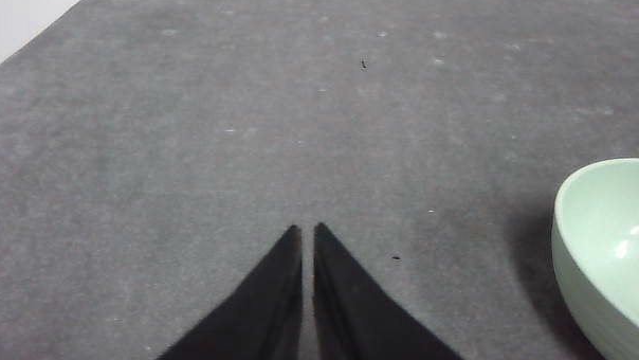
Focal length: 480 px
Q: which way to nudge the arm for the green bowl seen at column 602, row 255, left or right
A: right
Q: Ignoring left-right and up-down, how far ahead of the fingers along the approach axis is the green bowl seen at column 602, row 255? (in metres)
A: 0.114 m
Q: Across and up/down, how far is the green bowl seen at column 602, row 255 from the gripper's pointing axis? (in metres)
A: right: 0.157 m, down: 0.087 m
